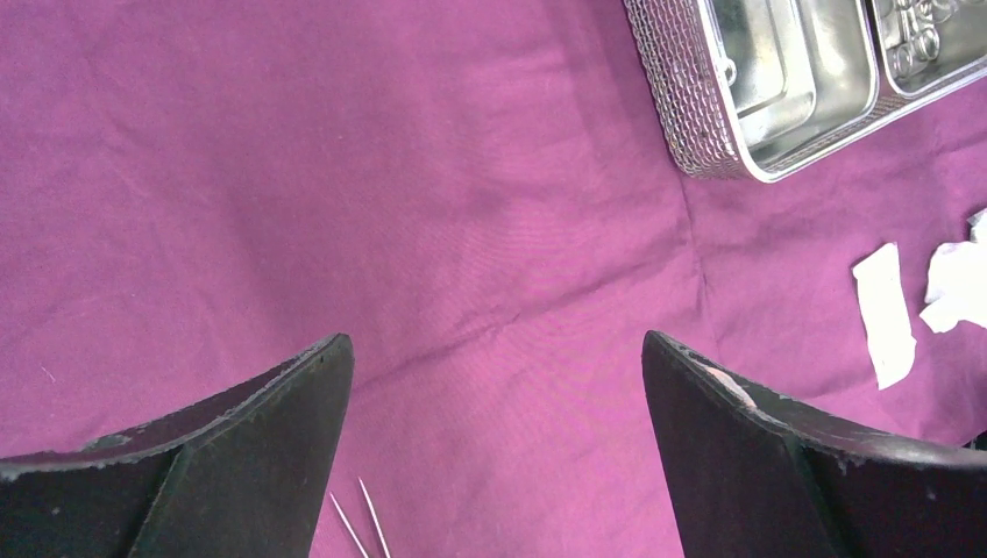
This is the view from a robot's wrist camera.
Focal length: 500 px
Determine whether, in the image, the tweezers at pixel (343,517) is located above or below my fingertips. Below.
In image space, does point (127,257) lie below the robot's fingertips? No.
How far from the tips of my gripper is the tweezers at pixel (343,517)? 20.3 cm.
